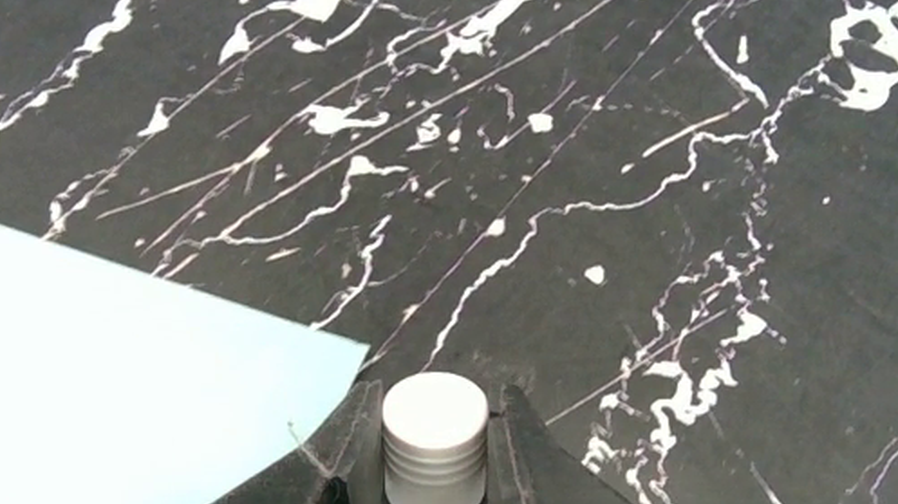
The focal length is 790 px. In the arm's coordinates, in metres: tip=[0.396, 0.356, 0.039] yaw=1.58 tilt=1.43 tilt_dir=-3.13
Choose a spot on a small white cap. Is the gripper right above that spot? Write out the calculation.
Small white cap: pixel (434, 401)
Where the gripper would land: (435, 402)
Gap right in the image: about 0.000 m
Gap up in the image: about -0.002 m
Image right, in the arm's axes = (cos(yaw), sin(yaw)) = (cos(1.58), sin(1.58)) = (-0.009, 1.000)
Image up, in the arm's axes = (-sin(yaw), cos(yaw)) = (-1.000, -0.009)
Move = gap right * image right + gap up * image up = 0.000 * (-0.009, 1.000) + (-0.002) * (-1.000, -0.009) = (0.002, 0.000) m
Target = tip + move = (0.396, 0.356) + (0.002, 0.000) = (0.398, 0.356) m
Distance to move = sqrt(0.002^2 + 0.000^2) = 0.002 m
Lined up (within 0.02 m)? 0.002 < 0.02, so yes
